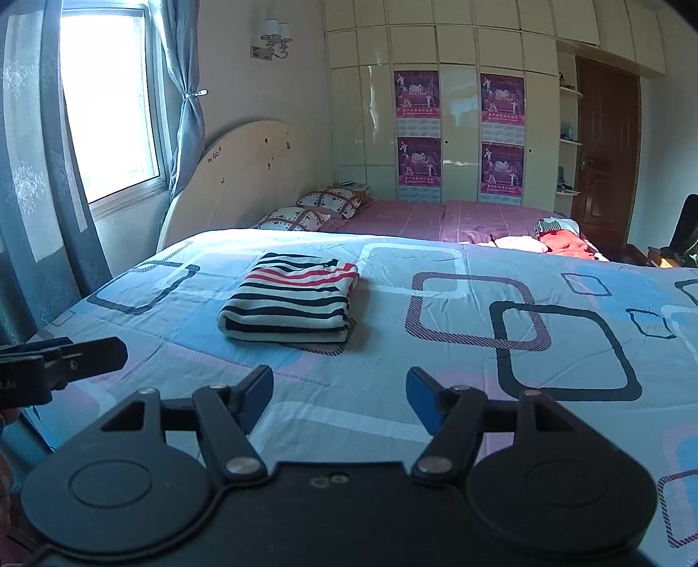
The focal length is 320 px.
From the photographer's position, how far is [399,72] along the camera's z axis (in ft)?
7.746

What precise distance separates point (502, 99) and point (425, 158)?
3.087 ft

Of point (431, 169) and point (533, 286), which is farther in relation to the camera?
point (431, 169)

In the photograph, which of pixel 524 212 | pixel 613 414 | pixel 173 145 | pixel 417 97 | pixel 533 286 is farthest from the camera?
pixel 417 97

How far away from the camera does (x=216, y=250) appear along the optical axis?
921mm

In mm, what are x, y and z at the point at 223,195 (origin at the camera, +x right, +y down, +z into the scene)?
(-630, -540, 1561)

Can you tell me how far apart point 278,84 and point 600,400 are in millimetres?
2430

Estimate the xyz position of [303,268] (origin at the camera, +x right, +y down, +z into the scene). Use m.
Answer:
(-0.088, -0.064, 0.693)

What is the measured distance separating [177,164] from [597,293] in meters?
1.600

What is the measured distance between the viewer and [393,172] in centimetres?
288.0

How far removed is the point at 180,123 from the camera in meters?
1.197

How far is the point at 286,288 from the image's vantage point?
0.598m

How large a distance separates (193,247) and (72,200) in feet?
1.514

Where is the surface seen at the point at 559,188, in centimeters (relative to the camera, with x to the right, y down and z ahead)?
(213.8, -109.7, 258.9)

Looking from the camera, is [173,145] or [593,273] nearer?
[593,273]

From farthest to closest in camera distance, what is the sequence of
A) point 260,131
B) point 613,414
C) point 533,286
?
point 260,131
point 533,286
point 613,414

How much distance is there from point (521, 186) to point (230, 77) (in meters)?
2.545

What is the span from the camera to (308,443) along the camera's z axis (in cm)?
35.8

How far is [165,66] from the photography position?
3.383 ft

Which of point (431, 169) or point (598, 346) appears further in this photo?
point (431, 169)

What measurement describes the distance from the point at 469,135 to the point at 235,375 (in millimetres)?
2864

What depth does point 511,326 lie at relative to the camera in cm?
52.6

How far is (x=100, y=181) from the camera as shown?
0.996 metres
